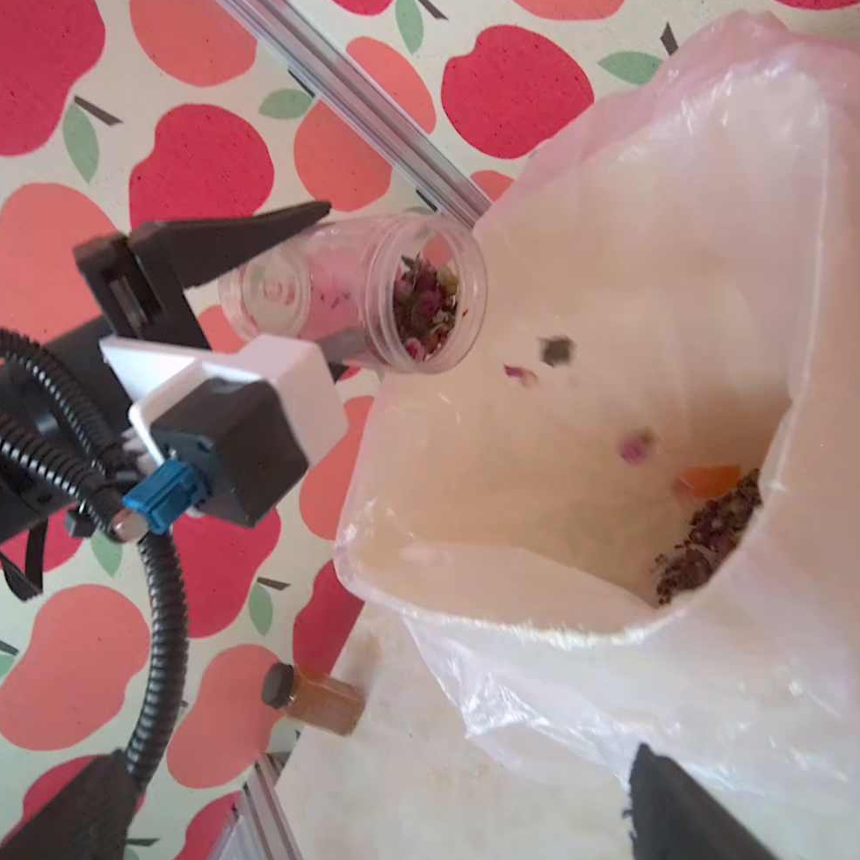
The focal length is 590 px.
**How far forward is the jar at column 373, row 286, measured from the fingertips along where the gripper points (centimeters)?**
12.2 cm

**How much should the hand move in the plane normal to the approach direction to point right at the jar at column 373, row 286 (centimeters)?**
left: 0.2 cm, up: 5.0 cm

